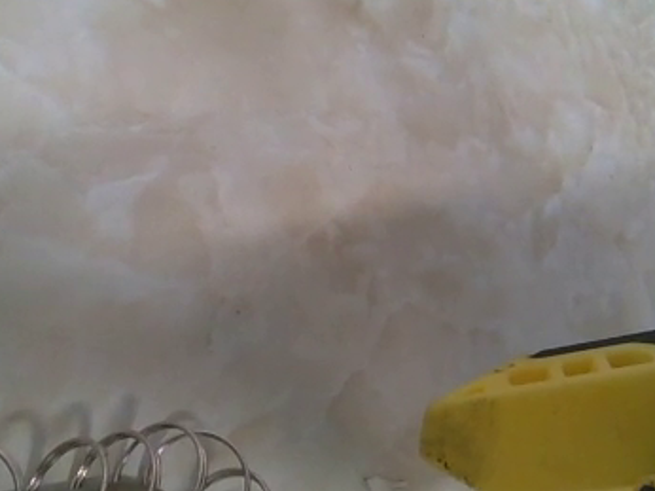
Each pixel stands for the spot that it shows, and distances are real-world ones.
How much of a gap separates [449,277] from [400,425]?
56 mm

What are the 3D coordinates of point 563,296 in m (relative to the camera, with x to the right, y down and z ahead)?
(0.089, 0.019, 0.295)

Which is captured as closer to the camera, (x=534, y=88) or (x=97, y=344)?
(x=97, y=344)

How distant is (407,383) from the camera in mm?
221

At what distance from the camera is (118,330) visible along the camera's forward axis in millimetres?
161

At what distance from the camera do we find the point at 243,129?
0.667 ft

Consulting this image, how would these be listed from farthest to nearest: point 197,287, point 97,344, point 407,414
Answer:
point 407,414
point 197,287
point 97,344

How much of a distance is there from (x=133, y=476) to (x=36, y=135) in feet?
0.25

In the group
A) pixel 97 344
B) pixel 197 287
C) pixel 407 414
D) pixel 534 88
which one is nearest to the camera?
pixel 97 344

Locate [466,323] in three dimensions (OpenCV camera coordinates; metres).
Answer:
(0.044, 0.025, 0.248)

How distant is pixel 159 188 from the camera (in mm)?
179

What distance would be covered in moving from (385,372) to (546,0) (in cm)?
22.5

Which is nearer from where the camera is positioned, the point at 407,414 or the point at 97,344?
the point at 97,344

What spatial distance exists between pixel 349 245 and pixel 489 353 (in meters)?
0.07

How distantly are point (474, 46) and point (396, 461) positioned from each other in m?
0.17

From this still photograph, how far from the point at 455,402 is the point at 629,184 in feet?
0.72

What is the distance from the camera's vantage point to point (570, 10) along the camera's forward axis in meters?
0.38

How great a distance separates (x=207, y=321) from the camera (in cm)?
17.8

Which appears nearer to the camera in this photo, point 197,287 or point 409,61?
point 197,287

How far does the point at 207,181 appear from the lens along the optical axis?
0.19m

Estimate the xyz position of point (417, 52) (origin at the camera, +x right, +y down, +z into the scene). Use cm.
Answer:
(3.2, -7.0, 27.3)

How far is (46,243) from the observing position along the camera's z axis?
15.4 centimetres

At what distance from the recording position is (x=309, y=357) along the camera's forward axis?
19.8cm
